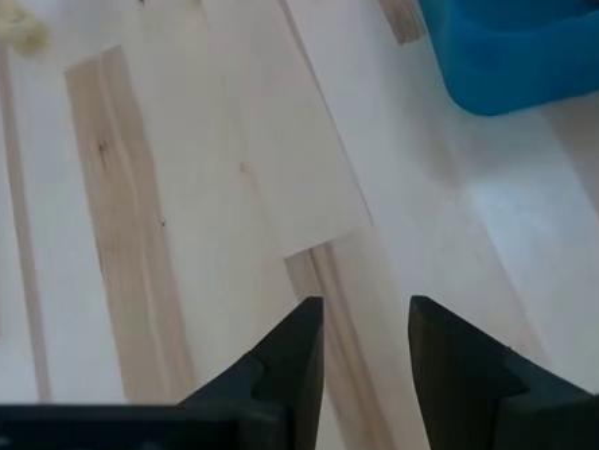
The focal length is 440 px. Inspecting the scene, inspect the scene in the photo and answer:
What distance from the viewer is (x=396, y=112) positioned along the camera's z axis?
0.207 metres

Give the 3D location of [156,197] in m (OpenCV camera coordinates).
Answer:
(-0.072, -0.014, 0.225)

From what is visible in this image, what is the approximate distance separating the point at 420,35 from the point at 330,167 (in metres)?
0.081

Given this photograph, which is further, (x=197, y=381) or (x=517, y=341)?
(x=197, y=381)

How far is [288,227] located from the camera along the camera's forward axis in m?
0.205

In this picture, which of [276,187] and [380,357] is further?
[276,187]

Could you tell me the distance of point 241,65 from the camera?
234 millimetres

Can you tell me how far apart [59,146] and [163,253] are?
0.305ft

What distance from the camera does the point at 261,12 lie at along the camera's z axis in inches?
9.48

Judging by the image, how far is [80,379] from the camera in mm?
208

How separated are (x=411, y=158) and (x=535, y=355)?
9.8 centimetres

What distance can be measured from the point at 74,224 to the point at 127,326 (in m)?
0.064

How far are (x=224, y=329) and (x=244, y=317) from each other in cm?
1.1

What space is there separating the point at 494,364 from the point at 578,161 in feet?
0.504

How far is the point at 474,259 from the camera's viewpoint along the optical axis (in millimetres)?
181

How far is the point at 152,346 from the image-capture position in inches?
8.04

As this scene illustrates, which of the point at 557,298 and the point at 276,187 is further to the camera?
the point at 276,187

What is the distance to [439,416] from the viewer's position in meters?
0.080

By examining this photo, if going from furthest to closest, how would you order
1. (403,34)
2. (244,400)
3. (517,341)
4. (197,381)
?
(403,34), (197,381), (517,341), (244,400)

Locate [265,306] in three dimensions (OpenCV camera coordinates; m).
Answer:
(-0.015, 0.037, 0.197)

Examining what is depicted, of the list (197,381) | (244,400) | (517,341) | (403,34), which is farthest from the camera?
(403,34)

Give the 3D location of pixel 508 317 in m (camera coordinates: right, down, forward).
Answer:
(0.085, 0.038, 0.171)

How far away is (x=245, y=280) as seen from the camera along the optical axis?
202 mm
